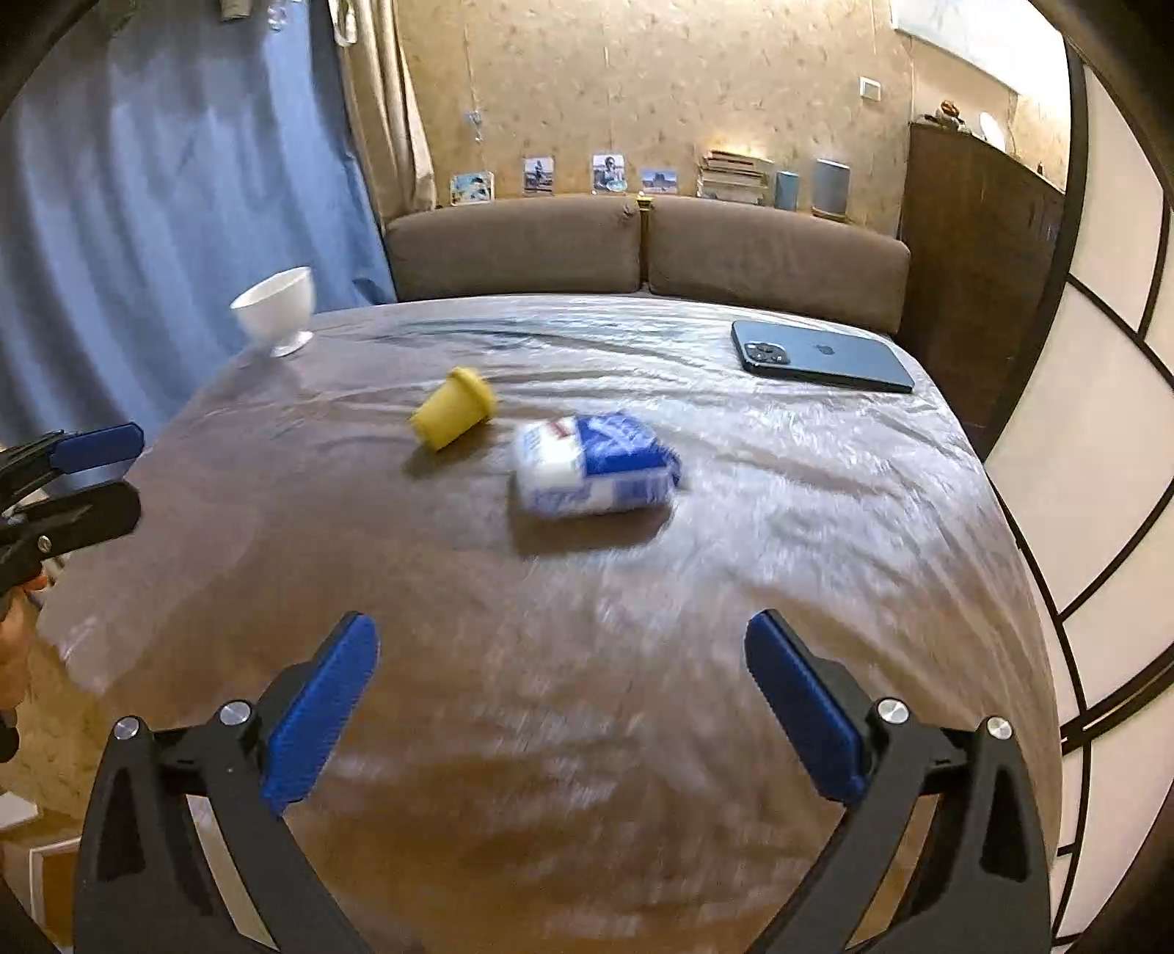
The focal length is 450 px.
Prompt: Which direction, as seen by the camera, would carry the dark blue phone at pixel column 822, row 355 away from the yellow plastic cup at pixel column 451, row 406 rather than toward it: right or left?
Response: Right.

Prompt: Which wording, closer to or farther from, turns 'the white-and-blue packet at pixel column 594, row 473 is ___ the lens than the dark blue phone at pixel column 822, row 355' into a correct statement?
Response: Closer to.

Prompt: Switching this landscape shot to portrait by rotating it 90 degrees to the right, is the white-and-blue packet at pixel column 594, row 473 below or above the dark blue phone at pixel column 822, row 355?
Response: Above.

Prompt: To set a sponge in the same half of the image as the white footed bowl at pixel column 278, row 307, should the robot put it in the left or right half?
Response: Left.

